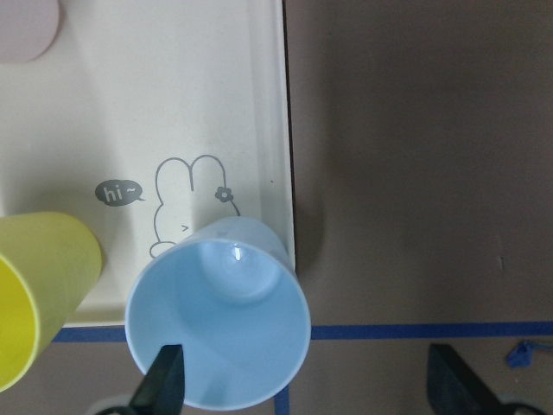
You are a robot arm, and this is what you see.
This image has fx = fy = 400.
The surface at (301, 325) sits 173 mm from the camera.
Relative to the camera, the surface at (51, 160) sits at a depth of 237 mm.
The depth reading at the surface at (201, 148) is 234 mm.
